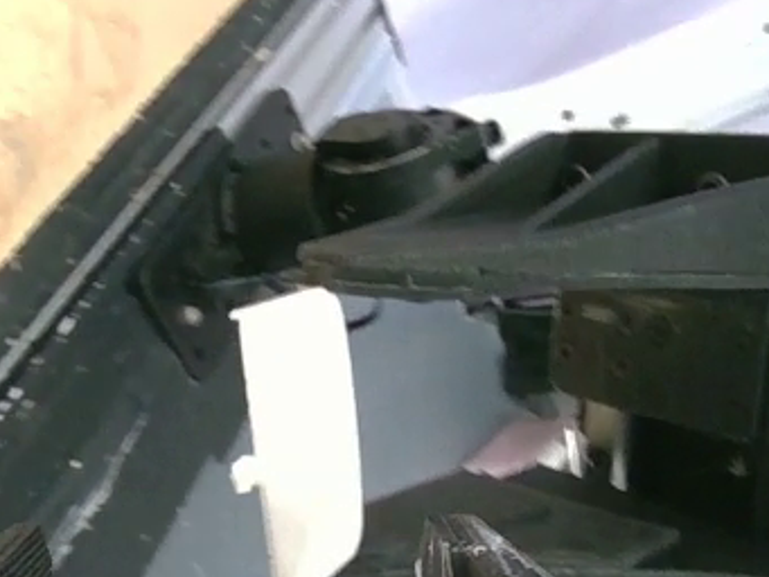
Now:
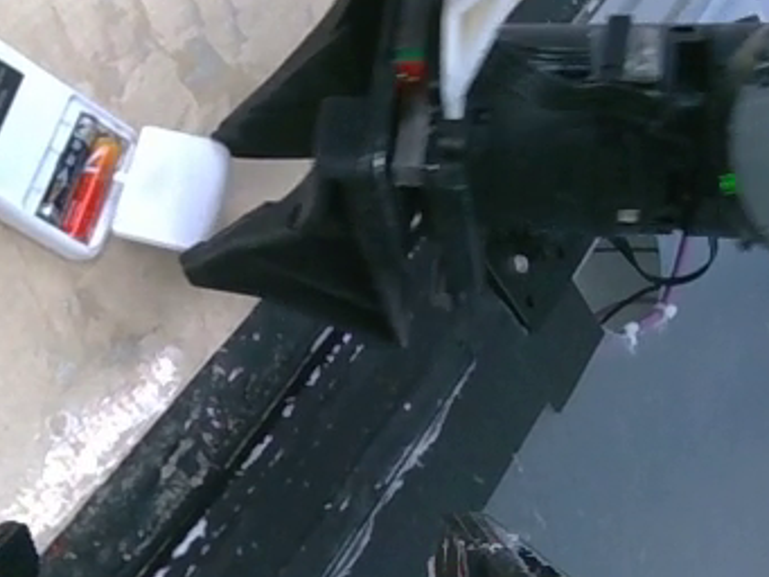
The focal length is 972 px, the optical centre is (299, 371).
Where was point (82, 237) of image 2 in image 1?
out of view
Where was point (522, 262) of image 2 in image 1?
[194, 314]
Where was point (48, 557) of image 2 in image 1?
out of view
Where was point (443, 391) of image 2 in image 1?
[111, 447]
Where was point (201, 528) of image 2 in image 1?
out of view
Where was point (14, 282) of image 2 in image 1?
out of view
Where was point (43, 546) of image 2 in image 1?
out of view
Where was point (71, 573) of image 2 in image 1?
out of view
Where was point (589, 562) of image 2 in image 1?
out of view
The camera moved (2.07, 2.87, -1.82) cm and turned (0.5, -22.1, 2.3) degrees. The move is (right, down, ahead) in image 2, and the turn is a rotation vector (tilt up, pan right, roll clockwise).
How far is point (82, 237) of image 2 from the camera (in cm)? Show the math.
In image 1: out of view, so can't triangulate
Depth by eye ≈ 34.3 cm
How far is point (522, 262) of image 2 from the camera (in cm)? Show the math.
In image 1: (194, 314)
Lens distortion: small
Without the rotation = (194, 314) rotated by (-0.5, 22.1, -2.3) degrees = (574, 317)
Shift in y = 317 − 262 = 55 px
Pixels from centre = 317 − 371 = -54 px
Depth = (focal length × move down − pixels from centre × move ahead) / shift = (972 × 2.87 − (-54) × (-1.82)) / 55 = (2789.64 − 98.28) / 55 = 2691.36 / 55 = 48.9 cm
